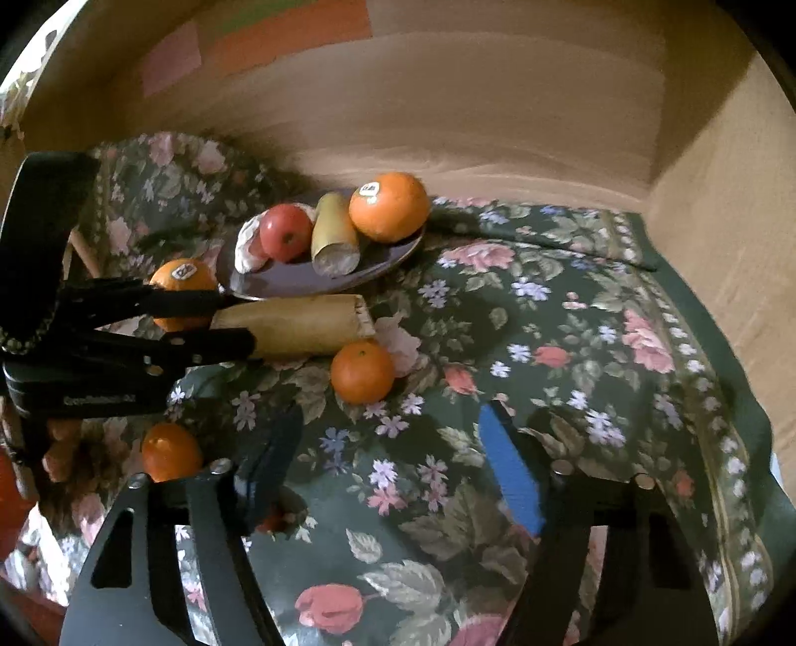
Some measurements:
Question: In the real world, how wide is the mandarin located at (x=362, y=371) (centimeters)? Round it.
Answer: Maybe 3 centimeters.

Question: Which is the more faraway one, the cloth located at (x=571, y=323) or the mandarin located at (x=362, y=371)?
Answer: I'd go with the cloth.

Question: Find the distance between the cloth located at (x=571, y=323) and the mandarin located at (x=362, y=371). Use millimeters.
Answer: Somewhere around 147 millimeters.

